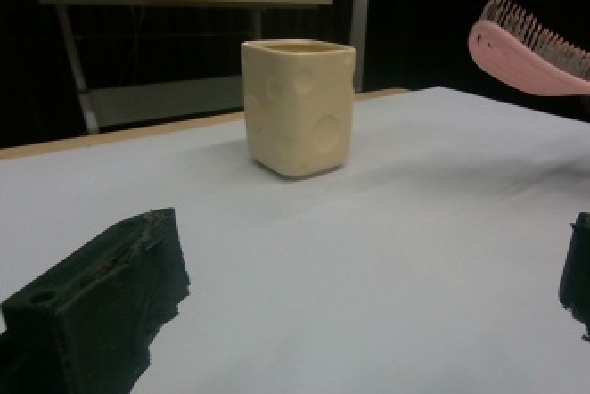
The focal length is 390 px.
**Question:** Exceeds 5.4 inches in width: the cup? (yes/no)
**Answer:** no

